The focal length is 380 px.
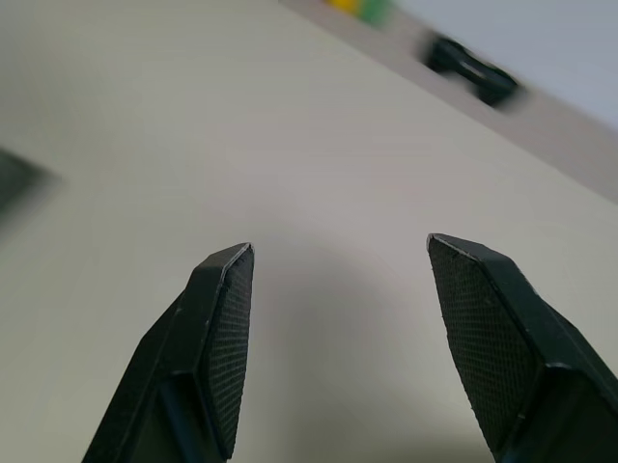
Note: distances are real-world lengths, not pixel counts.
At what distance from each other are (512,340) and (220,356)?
4.9cm

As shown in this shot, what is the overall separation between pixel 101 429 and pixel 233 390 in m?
0.025

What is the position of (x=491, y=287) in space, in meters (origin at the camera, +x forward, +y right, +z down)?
(0.068, 0.034, 0.010)

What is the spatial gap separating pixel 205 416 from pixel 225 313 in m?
0.018

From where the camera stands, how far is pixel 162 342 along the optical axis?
0.063 m

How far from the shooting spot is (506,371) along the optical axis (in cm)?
6.4

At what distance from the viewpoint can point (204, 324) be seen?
0.064m

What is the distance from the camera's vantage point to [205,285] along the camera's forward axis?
0.235 ft

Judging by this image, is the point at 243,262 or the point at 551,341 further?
the point at 243,262

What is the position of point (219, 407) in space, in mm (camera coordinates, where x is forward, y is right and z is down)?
(67, -15, 31)

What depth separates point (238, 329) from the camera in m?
0.079

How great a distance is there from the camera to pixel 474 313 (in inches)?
2.93

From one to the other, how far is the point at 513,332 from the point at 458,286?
2.1 cm

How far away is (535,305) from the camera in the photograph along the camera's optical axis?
0.211ft

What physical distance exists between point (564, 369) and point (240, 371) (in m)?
0.058

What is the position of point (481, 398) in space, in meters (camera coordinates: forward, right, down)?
(0.073, 0.034, 0.033)

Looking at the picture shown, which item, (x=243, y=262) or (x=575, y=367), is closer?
(x=575, y=367)

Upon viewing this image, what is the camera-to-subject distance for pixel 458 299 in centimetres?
8.3

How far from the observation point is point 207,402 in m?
0.062
